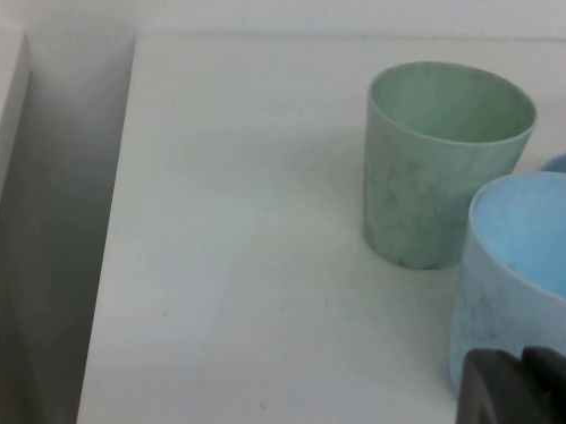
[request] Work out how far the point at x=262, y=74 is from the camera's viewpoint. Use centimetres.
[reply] about 55.8 centimetres
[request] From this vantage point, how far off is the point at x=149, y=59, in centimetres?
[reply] about 56.7 centimetres
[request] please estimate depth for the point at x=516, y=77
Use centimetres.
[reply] about 58.0 centimetres
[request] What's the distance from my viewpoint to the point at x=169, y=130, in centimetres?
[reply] about 48.0 centimetres
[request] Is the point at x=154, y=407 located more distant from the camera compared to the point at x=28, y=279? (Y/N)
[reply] N
